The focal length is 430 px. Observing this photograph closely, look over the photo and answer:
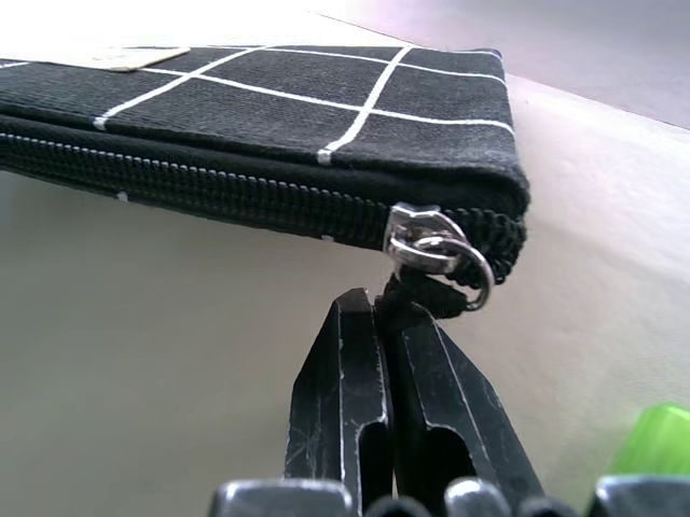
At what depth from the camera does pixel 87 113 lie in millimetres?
93

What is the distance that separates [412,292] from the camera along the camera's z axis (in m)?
0.078

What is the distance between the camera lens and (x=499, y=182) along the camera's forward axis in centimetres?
7.3

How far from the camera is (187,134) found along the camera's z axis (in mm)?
85

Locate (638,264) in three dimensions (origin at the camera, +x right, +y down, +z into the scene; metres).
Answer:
(0.087, 0.001, 0.123)

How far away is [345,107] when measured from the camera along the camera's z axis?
0.110m

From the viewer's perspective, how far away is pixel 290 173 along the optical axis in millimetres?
77

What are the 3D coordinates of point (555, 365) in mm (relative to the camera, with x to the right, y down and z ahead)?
(57, 28, 113)

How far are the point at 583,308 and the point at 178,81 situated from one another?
5.17 inches

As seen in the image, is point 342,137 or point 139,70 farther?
point 139,70

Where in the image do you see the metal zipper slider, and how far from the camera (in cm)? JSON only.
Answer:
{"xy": [423, 240], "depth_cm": 7.1}

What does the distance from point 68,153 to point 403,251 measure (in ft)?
0.233

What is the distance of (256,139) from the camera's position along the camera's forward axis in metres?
0.084

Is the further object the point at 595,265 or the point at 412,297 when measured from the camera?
the point at 595,265

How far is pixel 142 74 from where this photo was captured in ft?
0.402

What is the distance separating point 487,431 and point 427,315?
0.024 meters

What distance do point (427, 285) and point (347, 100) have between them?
0.202 feet
